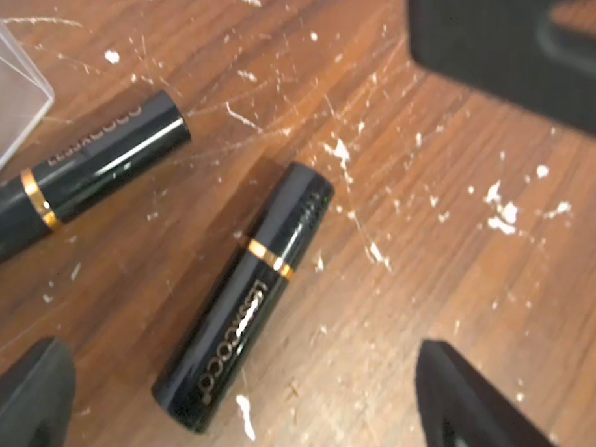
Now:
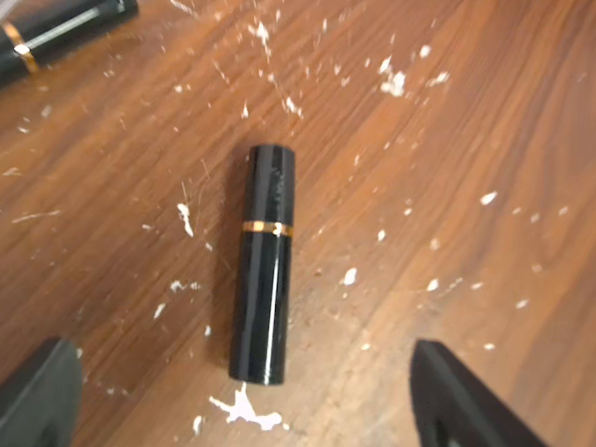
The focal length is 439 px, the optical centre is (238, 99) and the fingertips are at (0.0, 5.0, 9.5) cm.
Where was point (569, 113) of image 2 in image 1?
out of view
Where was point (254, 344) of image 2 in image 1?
out of view
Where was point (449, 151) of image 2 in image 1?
[572, 310]
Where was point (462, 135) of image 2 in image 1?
[589, 286]
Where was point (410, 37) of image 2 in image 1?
[524, 152]
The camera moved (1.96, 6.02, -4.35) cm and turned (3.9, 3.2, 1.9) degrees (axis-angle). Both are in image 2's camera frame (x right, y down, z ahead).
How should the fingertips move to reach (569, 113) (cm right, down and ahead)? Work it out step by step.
Same point in image 1: out of view, so can't triangulate
Depth by eye ~ 24.0 cm
Right of the camera ~ 18.1 cm
Down from the camera ~ 0.6 cm
From the fingertips = (right, down, depth) - fingertips = (18.1, 0.6, 24.0) - (0.0, 5.0, 9.5) = (18.1, -4.4, 14.5) cm
Would closing now pinch that exact spot? no
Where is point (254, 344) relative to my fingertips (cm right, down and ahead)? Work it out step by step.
Same point in image 1: out of view, so can't triangulate
Depth by eye ~ 15.4 cm
Right of the camera ~ 0.5 cm
Down from the camera ~ 8.0 cm
From the fingertips = (right, down, depth) - fingertips = (0.5, 8.0, 15.4) - (0.0, 5.0, 9.5) = (0.5, 3.0, 5.9) cm
Would closing now pinch that exact spot? no
